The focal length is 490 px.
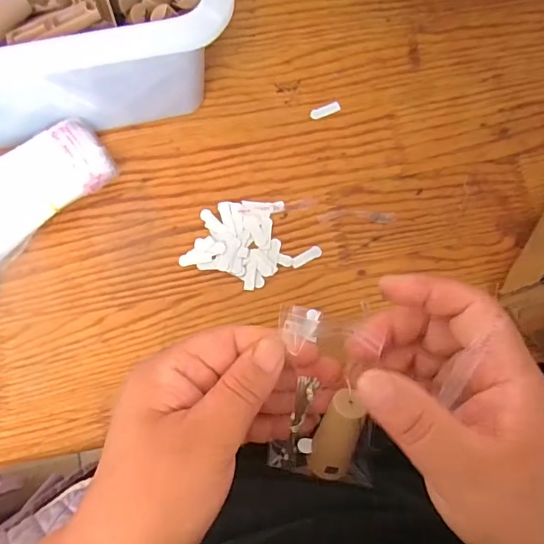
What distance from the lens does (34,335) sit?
12.83 inches

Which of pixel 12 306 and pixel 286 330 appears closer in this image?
pixel 286 330

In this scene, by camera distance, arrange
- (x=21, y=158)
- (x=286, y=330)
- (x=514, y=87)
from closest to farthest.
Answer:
(x=286, y=330), (x=21, y=158), (x=514, y=87)

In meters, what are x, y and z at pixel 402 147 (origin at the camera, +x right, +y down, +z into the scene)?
(0.094, -0.090, 0.350)

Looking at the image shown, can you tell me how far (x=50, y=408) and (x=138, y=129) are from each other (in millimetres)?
201

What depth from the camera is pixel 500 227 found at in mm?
338

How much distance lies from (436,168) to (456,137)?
30 millimetres

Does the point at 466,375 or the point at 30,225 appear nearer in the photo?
the point at 466,375

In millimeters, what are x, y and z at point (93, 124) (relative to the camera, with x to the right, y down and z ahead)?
(-123, -102, 335)

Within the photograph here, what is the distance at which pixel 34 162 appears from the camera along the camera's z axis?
1.077 feet

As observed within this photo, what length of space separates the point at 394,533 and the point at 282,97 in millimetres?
292

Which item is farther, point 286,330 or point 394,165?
point 394,165

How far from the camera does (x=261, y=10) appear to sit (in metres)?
0.367

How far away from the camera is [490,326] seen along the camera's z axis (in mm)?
197

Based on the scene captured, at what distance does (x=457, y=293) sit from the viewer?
0.208 m

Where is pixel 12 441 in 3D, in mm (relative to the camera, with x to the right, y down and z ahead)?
(-166, 109, 311)

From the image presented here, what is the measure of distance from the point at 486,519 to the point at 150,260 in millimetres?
246

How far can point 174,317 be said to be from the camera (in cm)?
32.8

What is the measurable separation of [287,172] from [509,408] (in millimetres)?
217

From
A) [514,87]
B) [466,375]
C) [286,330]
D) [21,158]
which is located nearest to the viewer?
[466,375]

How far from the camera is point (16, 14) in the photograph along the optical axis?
26.2 centimetres

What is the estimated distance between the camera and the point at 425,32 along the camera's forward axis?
367mm

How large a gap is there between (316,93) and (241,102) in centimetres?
5.6
